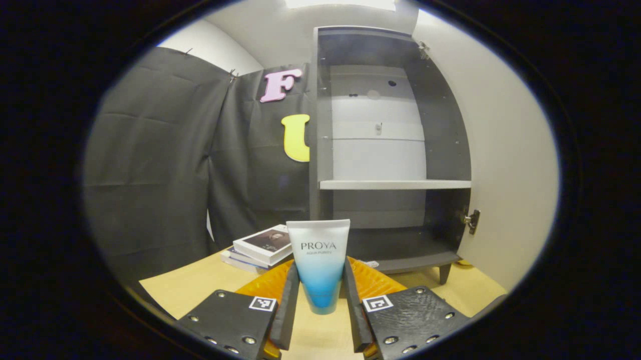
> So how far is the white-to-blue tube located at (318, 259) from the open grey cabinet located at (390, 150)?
22.2 in
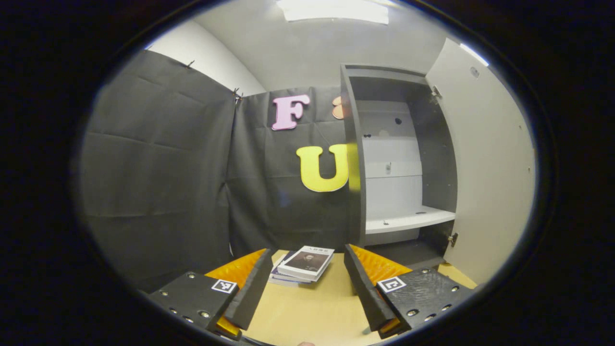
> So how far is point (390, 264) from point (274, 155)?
40.4 in
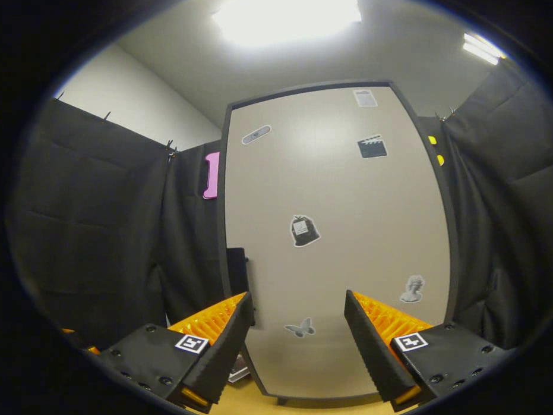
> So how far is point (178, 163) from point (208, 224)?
22.4 in
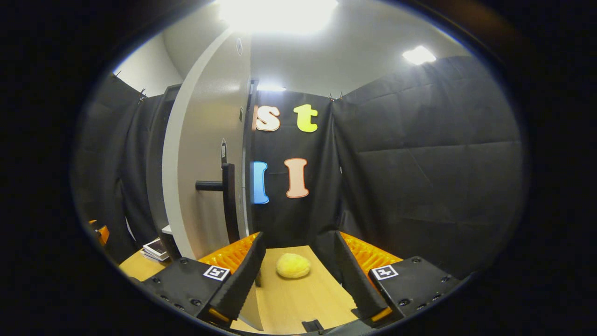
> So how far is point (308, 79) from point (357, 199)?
49.8 in
